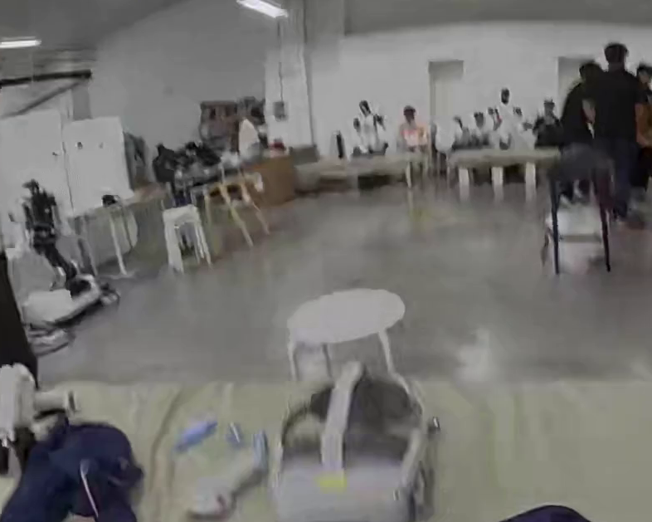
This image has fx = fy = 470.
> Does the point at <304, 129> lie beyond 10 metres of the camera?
No.
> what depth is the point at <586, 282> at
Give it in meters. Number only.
2.51
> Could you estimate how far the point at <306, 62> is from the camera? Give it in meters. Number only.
6.87
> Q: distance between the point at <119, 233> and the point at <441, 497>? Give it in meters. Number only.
4.99
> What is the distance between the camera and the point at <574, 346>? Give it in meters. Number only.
1.80
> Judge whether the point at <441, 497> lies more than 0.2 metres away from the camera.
Yes.
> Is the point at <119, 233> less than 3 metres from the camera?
No.
